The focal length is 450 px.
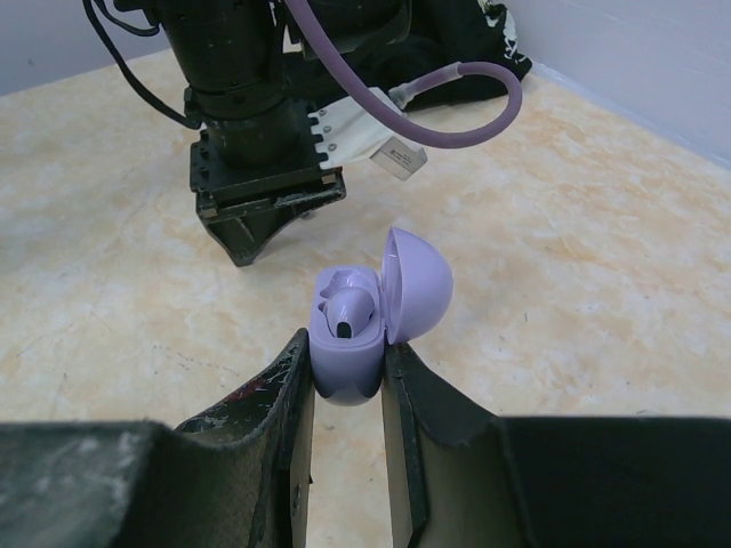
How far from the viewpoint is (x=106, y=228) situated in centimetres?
39.1

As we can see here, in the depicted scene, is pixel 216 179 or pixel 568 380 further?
pixel 568 380

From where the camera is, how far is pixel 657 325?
354 millimetres

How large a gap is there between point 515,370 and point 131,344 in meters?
0.28

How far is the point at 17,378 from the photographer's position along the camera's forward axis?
0.990ft

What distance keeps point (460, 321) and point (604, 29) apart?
436 mm

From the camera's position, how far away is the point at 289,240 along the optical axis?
1.289 feet

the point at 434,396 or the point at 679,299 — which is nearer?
the point at 434,396

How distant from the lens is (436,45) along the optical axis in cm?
50.0

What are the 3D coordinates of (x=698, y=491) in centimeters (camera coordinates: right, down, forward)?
(2.3, 1.5, 3.0)

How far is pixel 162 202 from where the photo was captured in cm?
41.5

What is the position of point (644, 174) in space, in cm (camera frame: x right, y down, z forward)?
(30.0, -11.1, 47.6)

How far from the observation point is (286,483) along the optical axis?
3.15 inches

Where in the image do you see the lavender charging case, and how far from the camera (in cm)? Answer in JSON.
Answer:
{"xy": [345, 365], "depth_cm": 11.4}

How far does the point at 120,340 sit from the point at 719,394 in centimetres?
43.4

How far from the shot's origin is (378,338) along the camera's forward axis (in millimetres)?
117

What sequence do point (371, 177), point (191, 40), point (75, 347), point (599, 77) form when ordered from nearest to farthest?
point (191, 40) < point (75, 347) < point (371, 177) < point (599, 77)

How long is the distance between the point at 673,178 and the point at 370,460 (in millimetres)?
439
